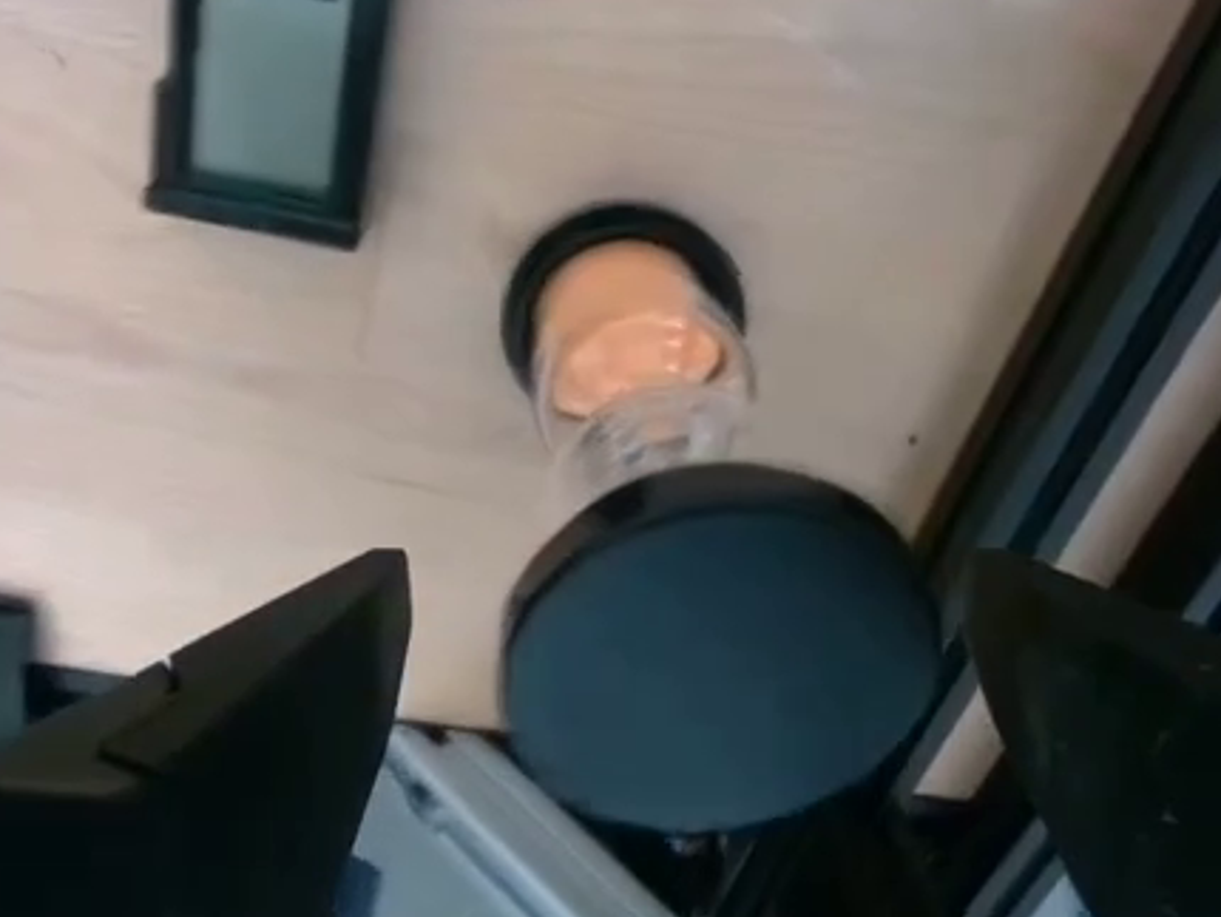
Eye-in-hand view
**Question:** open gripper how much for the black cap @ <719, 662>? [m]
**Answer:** Best guess: 0.049 m.

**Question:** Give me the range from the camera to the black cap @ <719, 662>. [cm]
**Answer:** Close to 10.2 cm.

